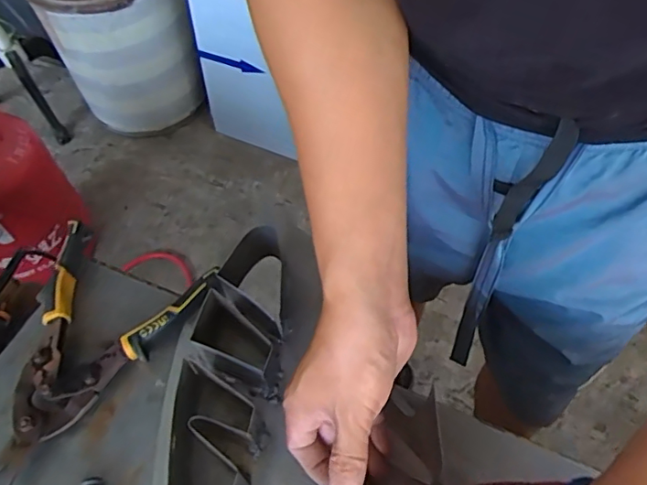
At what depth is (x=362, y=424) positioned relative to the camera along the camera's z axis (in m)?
0.328

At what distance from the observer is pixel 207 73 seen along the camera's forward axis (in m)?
1.517

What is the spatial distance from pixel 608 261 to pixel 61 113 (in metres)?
2.016

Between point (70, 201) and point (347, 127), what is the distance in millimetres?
1163

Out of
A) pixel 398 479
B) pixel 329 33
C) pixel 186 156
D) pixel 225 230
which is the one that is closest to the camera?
pixel 329 33

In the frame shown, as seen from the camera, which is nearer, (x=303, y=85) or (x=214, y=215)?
(x=303, y=85)

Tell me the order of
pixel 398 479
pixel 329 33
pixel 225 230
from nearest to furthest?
pixel 329 33
pixel 398 479
pixel 225 230

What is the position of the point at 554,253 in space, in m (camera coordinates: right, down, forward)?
(0.214, 0.010, 0.491)

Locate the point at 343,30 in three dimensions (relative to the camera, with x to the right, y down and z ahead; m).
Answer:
(0.012, -0.124, 0.311)

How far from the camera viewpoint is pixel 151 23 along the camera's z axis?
1435 millimetres

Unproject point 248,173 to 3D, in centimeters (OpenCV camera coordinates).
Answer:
(-22.7, -20.9, 161.4)

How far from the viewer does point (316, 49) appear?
314 millimetres

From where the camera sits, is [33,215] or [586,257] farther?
[33,215]

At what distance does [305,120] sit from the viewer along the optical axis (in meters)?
0.328

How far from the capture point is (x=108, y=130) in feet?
5.757

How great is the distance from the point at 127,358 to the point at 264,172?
3.882 ft

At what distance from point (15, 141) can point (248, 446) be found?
1.008 meters

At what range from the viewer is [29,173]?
3.844 feet

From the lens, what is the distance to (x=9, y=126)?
1.166m

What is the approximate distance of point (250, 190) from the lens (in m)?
1.576

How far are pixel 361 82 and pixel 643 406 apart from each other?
115.5 centimetres

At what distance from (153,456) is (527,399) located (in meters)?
0.441

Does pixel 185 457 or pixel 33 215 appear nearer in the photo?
pixel 185 457
